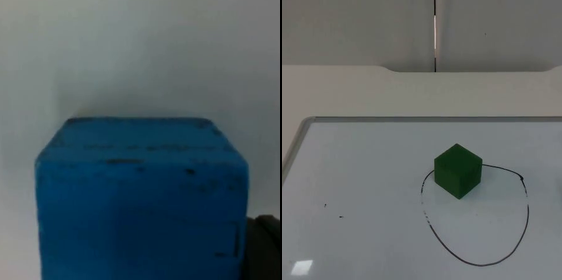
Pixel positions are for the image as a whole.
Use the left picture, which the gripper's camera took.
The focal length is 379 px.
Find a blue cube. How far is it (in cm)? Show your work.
Pixel: (141, 198)
Edge pixels: (36, 198), (247, 198)
Size in pixels = 247 − 36 = 211 px
True size ≈ 4.9 cm
Depth = focal length × true size / size in pixels = 379 × 4.9 / 211 = 8.8 cm
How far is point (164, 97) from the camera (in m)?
0.131
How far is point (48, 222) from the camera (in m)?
0.093
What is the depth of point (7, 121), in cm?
14.0
